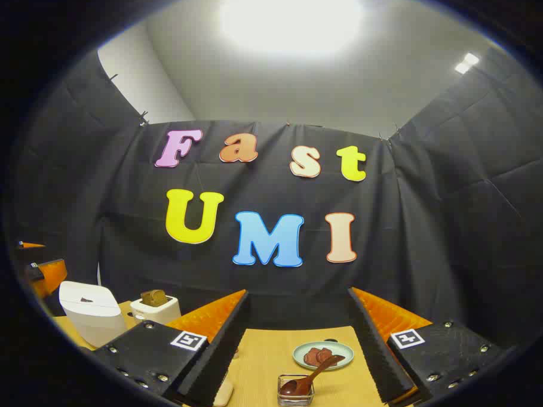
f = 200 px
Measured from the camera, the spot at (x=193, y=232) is 0.98 meters away.
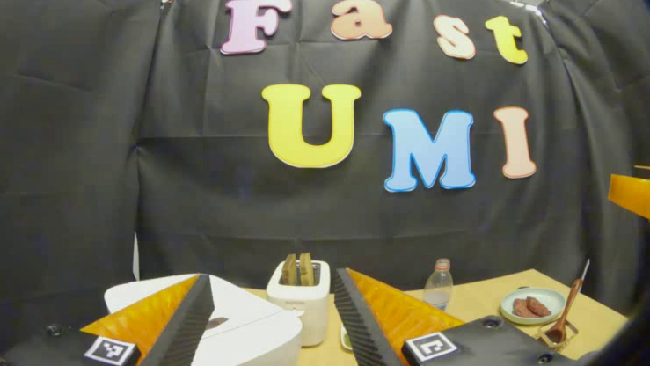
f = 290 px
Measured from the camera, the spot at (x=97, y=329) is 0.07 meters away.
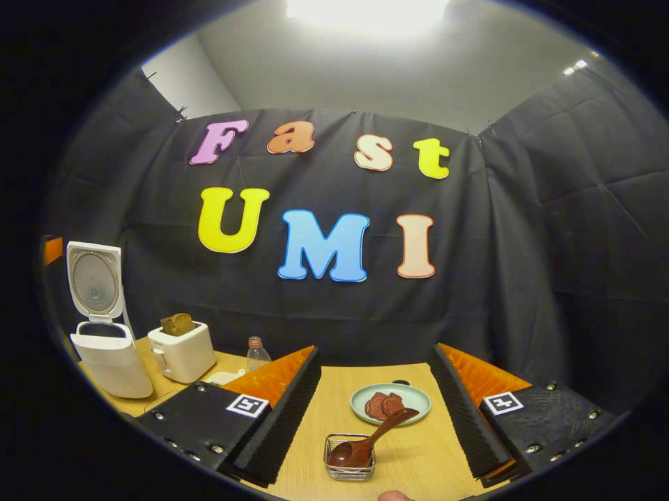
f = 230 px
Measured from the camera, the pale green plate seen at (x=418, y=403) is 0.41 meters away.
